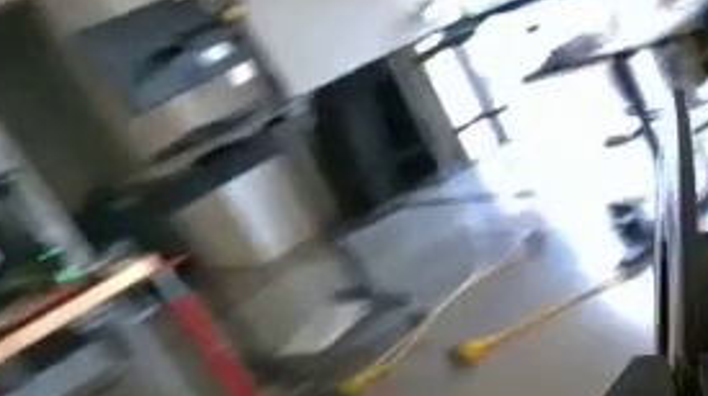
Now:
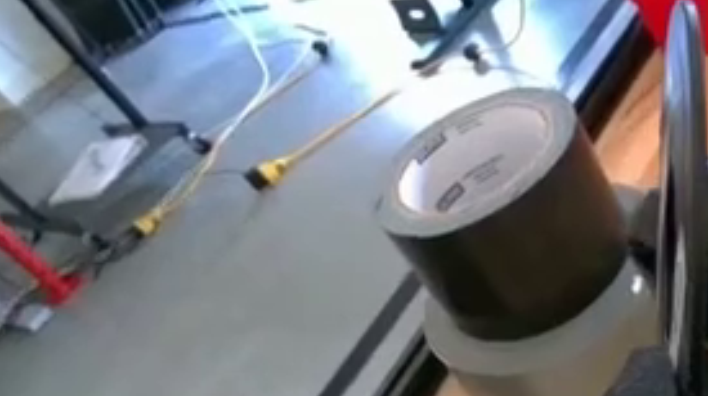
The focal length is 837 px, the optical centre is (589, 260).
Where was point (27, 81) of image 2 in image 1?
[280, 244]
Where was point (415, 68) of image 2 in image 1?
[622, 267]
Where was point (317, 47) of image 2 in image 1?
[530, 240]
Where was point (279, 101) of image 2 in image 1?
[489, 285]
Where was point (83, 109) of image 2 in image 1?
[321, 273]
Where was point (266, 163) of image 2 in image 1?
[469, 342]
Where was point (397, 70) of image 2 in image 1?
[603, 268]
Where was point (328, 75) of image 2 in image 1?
[538, 266]
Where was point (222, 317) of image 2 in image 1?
out of view
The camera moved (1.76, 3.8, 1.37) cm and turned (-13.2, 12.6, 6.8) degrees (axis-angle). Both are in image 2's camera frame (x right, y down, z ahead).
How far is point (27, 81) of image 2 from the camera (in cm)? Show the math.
In image 1: (280, 244)
Lens distortion: too large to triangulate
Depth ≈ 365.3 cm
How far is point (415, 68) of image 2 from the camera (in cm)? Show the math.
In image 1: (622, 267)
Lens distortion: small
With the camera's turn undone = (622, 267) rotated by (13.2, -12.6, -6.8) degrees = (423, 76)
Shift in x = 423 − 415 = 8 px, too small to triangulate
Depth ≈ 304.4 cm
